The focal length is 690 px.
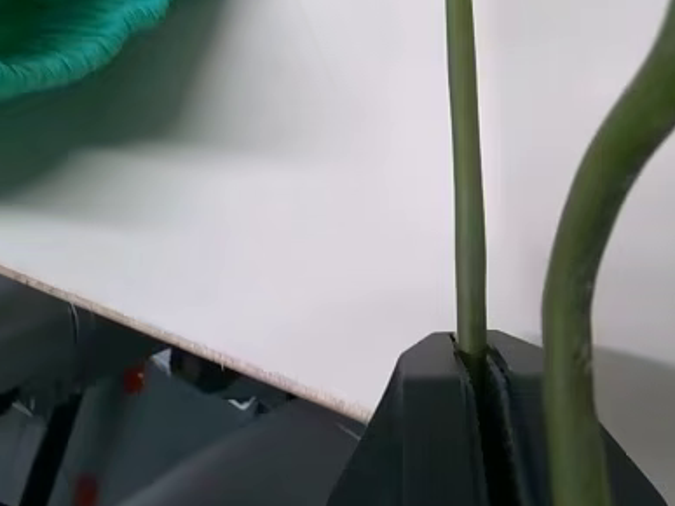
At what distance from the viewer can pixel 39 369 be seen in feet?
1.474

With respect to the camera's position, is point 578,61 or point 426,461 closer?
point 426,461

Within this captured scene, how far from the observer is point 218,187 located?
14.7 centimetres

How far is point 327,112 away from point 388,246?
3.1 centimetres

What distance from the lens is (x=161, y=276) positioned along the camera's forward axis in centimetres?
15.1

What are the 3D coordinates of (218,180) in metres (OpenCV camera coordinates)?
(-0.024, -0.015, 0.147)

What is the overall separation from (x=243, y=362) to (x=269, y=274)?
0.060 feet

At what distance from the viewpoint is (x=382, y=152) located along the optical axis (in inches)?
5.24

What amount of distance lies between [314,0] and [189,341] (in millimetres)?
74

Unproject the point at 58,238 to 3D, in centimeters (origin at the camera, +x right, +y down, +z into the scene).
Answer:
(-6.3, -0.3, 16.3)

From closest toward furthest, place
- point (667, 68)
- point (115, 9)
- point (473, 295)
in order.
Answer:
point (667, 68), point (473, 295), point (115, 9)

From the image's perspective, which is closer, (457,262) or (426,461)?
(426,461)

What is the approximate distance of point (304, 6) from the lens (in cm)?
14.4

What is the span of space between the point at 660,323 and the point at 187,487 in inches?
10.26

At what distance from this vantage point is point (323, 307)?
13.4 cm

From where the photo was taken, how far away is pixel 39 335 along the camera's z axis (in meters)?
0.446

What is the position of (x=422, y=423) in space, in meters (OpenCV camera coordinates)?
(0.009, 0.017, 0.068)

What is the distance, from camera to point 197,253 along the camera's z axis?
14.8 cm

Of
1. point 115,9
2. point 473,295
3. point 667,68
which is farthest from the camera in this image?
point 115,9

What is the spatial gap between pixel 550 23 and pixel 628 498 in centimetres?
8.6

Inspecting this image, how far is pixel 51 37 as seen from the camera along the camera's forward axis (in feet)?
0.481

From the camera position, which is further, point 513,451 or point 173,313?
point 173,313
